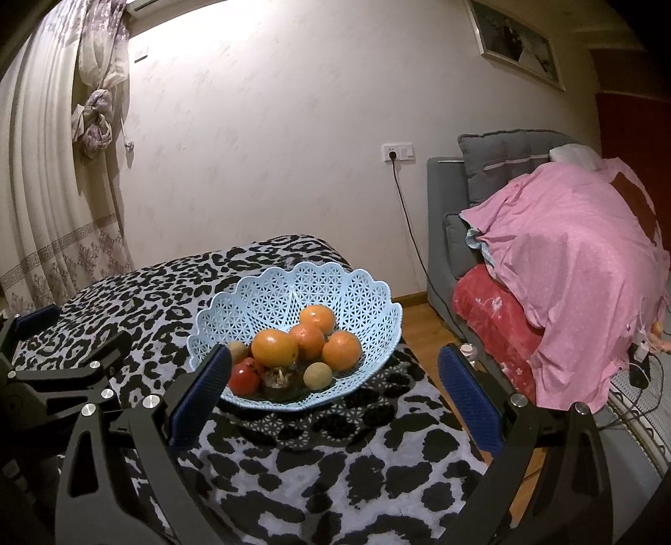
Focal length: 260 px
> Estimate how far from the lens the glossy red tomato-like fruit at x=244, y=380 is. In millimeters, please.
198 millimeters
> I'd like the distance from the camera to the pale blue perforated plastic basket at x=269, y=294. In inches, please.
13.1 inches
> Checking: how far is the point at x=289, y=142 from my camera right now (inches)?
43.1 inches
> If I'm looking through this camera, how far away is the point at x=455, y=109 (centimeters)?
113.1 centimeters
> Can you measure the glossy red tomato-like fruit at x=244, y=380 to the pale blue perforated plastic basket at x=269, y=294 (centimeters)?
14.9 centimeters
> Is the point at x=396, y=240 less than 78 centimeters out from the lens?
No
